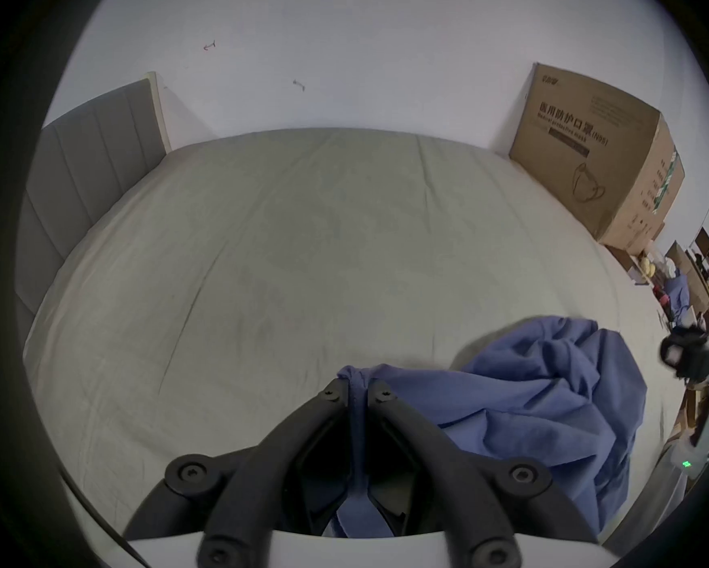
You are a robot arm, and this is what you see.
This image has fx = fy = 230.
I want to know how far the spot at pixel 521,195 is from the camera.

The depth is 48 centimeters.

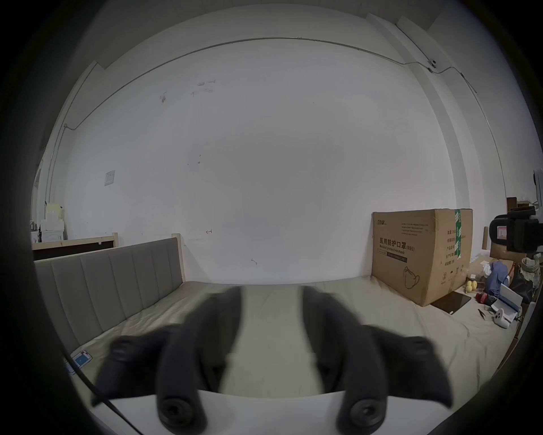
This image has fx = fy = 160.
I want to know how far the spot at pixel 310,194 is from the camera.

The depth is 110 centimeters.

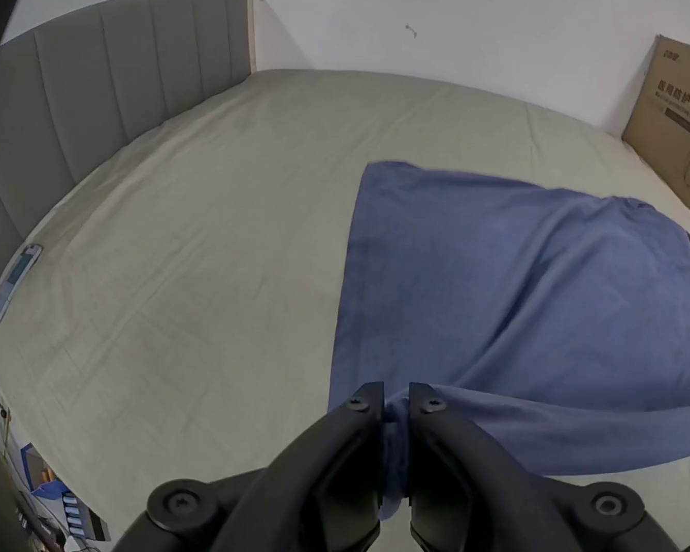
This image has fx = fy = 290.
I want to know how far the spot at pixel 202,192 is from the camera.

The depth is 36 centimeters.

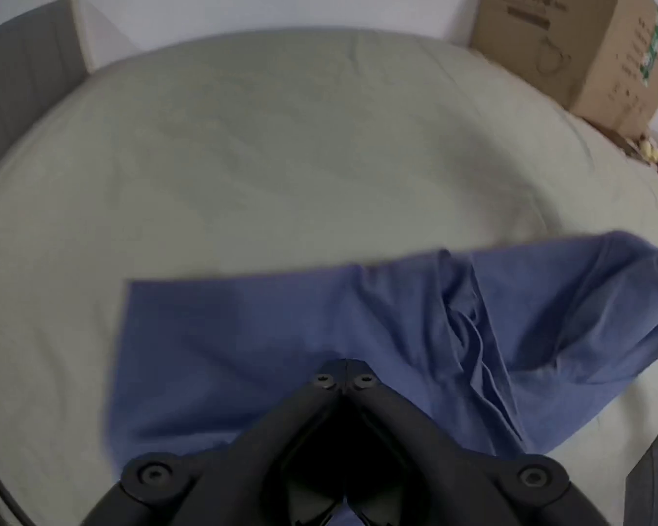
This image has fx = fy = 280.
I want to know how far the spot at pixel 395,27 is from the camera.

The depth is 74 centimeters.

